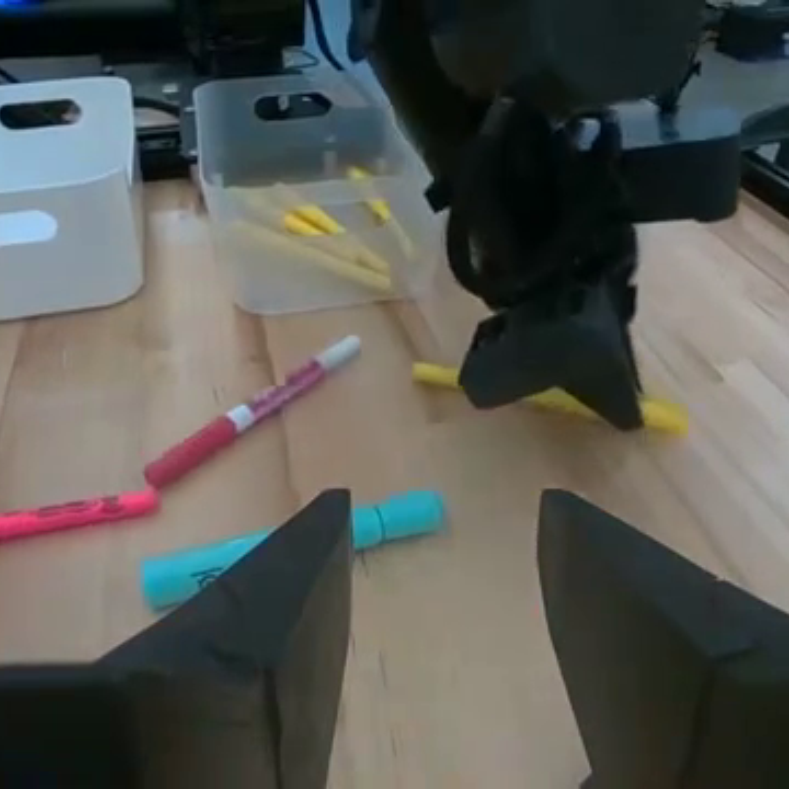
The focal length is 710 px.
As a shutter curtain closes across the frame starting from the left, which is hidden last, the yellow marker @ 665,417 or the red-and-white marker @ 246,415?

the yellow marker

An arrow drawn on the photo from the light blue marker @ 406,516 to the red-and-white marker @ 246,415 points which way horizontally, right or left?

left

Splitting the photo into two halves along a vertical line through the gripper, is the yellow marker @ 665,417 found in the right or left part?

right

